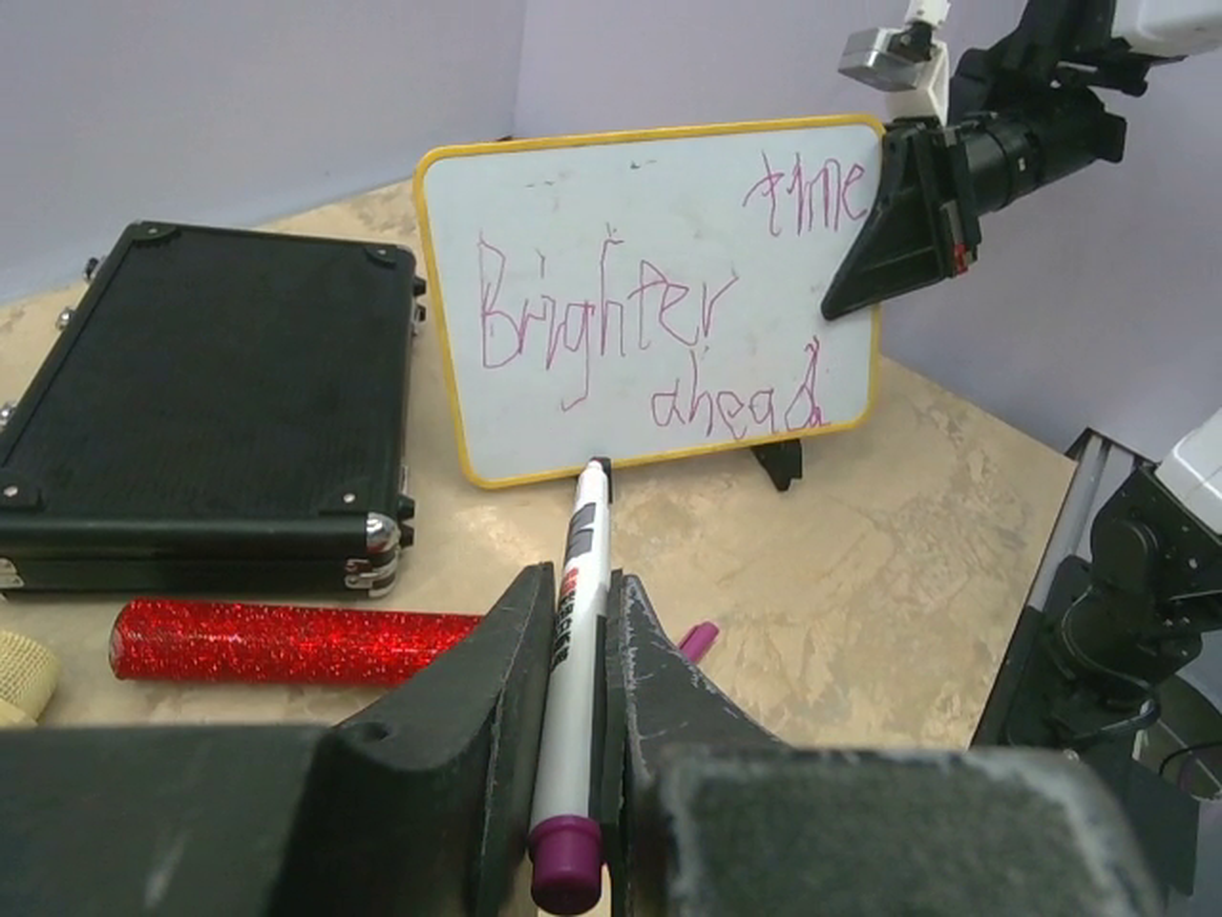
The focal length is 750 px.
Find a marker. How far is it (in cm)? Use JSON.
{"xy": [566, 839], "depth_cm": 8.8}
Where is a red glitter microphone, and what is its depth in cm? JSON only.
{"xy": [163, 639], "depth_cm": 35.2}
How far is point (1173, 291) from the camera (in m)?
0.60
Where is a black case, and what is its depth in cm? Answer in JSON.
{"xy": [201, 440], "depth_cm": 40.7}
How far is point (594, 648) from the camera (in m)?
0.12
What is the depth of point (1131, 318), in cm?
63.1
